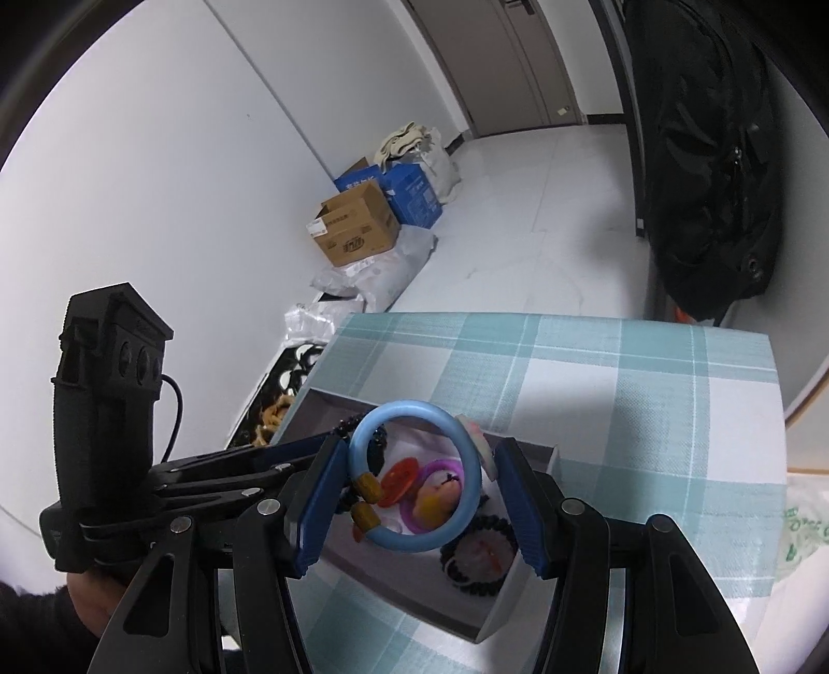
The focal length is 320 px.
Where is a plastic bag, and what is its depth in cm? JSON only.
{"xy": [381, 277], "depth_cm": 103.2}
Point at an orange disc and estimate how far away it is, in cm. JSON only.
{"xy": [395, 483], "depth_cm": 20.5}
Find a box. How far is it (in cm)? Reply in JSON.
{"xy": [355, 225], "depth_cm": 101.0}
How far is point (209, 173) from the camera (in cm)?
73.8
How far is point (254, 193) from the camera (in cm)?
89.4
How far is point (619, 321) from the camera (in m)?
0.220
